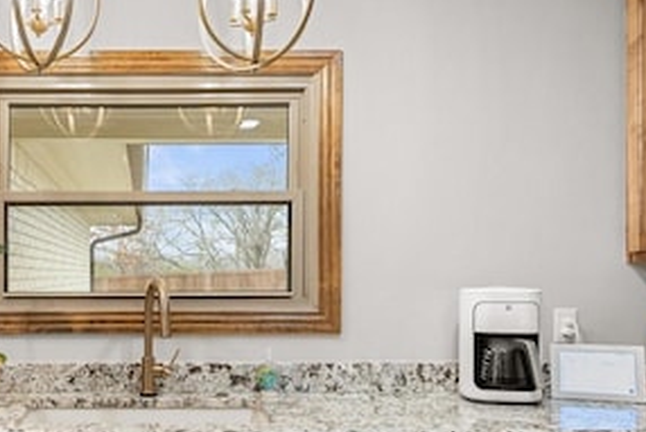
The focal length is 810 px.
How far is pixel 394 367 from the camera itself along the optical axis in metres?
2.79

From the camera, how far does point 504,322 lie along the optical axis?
2584 millimetres

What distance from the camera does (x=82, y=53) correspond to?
271cm

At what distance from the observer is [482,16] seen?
2.95 meters

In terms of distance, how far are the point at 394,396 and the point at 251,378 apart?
1.55ft

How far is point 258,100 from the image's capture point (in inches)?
111

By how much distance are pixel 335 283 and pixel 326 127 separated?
1.72 feet

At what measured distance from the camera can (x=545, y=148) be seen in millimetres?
2944

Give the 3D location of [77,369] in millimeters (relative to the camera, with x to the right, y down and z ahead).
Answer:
(-818, 513, 2613)

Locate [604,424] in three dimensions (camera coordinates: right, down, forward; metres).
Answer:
(0.74, 0.56, 2.28)

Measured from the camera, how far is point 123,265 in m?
2.72

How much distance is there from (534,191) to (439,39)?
61 centimetres

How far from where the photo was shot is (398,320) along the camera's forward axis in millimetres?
2815

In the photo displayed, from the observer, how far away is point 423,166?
2.87 metres

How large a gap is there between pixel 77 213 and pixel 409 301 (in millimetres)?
1171

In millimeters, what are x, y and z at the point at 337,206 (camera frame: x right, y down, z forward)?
(42, -27, 2791)

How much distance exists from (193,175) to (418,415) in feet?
3.59

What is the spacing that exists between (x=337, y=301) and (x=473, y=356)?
18.4 inches
